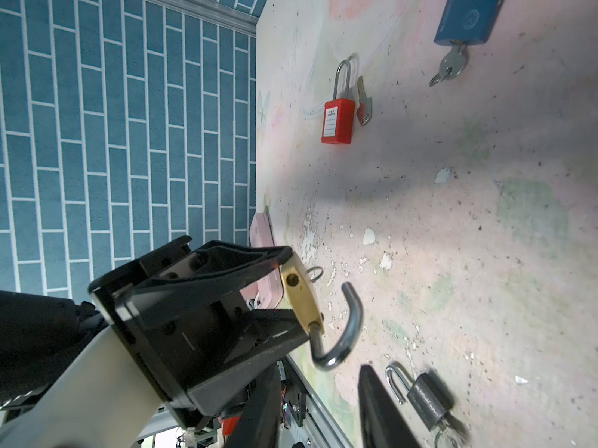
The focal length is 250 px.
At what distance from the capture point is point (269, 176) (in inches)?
23.38

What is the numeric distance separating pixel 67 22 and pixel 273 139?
0.491 metres

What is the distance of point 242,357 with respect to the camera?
0.439ft

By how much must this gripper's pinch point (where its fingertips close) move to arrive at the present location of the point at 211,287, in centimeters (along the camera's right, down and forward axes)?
(-4.8, -2.5, 3.4)

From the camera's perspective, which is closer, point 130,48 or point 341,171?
point 341,171

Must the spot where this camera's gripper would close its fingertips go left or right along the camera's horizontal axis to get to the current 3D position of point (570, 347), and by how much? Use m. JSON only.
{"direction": "right", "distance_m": 0.141}

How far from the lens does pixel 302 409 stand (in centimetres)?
41.5

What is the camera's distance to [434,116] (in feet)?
0.660

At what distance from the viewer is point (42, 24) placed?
0.577m

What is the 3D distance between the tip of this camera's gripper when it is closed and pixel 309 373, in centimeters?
36.9

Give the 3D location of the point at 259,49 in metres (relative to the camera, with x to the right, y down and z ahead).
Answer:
(-0.096, -0.412, 0.664)

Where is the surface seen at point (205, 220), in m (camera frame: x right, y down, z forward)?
(-0.258, -0.006, 0.727)

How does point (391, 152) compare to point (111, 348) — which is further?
point (391, 152)

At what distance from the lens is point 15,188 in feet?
1.880

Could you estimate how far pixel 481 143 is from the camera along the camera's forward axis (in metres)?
0.168

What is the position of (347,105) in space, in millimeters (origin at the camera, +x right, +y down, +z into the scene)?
(57, -128, 294)

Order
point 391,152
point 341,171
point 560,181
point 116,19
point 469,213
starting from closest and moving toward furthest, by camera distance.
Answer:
point 560,181 → point 469,213 → point 391,152 → point 341,171 → point 116,19

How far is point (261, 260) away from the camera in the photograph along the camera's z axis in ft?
0.415

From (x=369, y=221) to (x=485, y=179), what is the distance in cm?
12.2

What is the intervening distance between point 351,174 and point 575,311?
22.2cm

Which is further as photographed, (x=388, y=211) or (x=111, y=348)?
(x=388, y=211)

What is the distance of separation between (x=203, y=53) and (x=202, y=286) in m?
0.753

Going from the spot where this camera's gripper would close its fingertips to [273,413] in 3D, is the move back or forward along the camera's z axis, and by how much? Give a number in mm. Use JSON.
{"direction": "back", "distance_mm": 17}

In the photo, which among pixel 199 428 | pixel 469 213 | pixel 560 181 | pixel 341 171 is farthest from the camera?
pixel 341 171

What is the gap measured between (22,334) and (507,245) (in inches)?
11.67

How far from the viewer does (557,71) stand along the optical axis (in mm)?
132

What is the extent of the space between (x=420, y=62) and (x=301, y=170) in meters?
0.244
